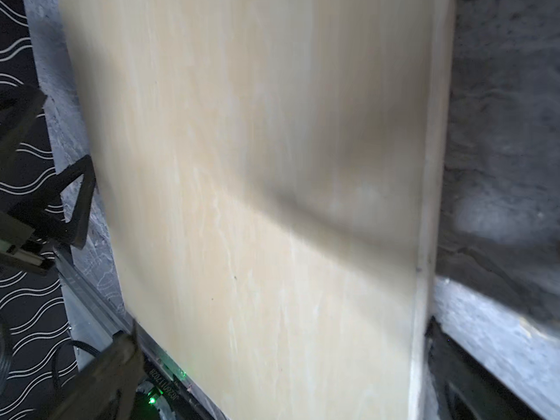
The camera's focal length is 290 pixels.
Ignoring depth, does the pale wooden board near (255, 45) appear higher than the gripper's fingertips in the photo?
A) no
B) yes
B)
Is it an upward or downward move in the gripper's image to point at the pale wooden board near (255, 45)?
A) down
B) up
B)
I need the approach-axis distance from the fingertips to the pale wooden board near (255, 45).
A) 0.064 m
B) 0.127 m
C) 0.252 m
A)
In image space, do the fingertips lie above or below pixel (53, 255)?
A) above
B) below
B)
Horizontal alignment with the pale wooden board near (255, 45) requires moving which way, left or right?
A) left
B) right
A)
